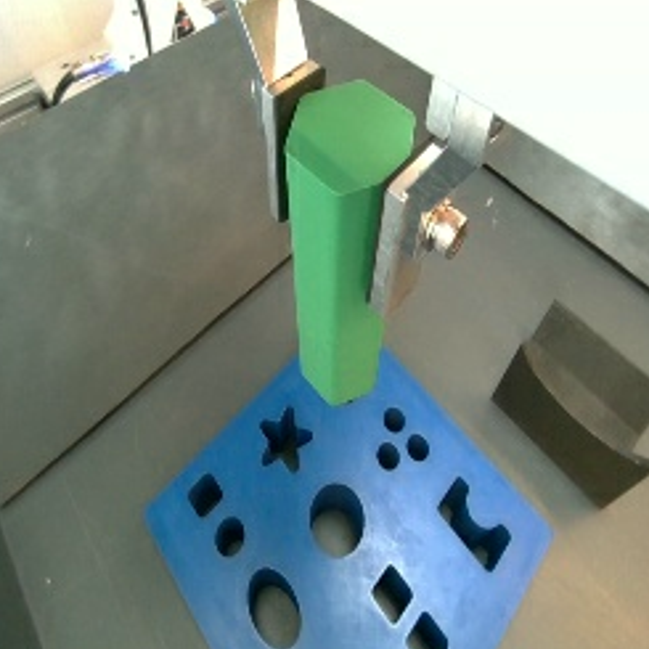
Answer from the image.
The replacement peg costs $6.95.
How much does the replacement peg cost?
The replacement peg costs $6.95.
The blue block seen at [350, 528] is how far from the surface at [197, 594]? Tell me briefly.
Around 13.4 centimeters, point to point.
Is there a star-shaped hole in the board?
Yes, there is.
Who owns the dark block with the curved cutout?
I can't tell from the photo who owns it.
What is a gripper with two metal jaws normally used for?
It is normally used for grasping, holding and moving objects.
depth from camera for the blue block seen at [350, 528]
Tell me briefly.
It's about 36.2 centimeters away.
